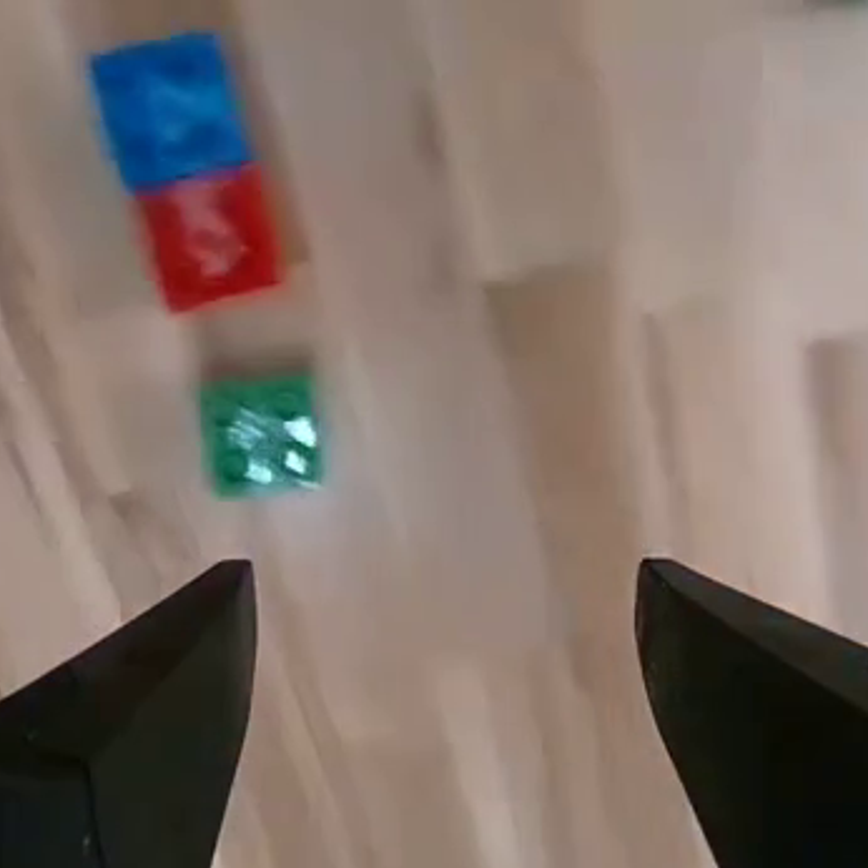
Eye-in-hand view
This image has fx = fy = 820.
(1) Based on this camera view, which vertical direction (up or down) moves the gripper toward the red block seen at [206, 222]?
Solution: up
(2) in the photo, does the small blue block seen at [164, 86] have to go down or up to get to the small green block seen at [257, 412]?
Solution: down
(3) Would the gripper's fingertips be short of the red block seen at [206, 222] after a 0.22 m push forward?
Solution: no
(4) In this view, are the fingertips located to the right of the red block seen at [206, 222]?
Solution: yes
